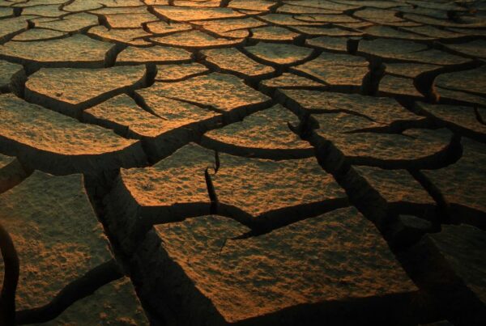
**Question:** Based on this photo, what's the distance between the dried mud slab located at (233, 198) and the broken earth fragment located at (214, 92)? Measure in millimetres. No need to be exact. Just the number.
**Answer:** 396

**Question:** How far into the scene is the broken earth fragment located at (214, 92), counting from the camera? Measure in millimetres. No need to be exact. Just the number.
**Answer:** 1218

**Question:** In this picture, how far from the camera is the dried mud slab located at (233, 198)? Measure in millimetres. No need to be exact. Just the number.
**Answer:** 887

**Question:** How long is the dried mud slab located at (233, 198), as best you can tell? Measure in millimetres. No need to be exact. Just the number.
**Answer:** 369

